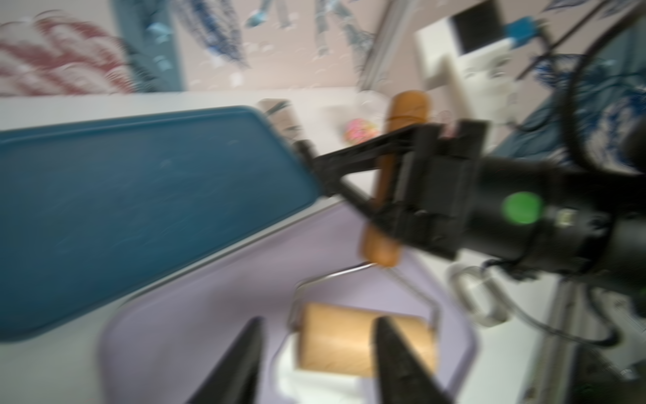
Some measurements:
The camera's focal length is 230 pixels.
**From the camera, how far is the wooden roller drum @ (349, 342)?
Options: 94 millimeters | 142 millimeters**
142 millimeters

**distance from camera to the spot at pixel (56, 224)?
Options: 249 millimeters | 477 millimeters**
249 millimeters

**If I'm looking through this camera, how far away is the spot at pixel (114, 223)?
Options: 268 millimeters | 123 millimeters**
268 millimeters

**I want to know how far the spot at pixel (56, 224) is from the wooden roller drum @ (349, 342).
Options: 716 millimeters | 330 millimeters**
330 millimeters

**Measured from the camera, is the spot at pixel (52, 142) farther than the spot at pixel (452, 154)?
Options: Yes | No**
Yes

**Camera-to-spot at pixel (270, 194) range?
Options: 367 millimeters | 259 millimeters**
367 millimeters

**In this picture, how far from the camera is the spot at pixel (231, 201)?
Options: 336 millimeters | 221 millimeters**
336 millimeters

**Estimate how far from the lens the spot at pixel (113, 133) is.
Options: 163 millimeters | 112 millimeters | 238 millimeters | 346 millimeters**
346 millimeters

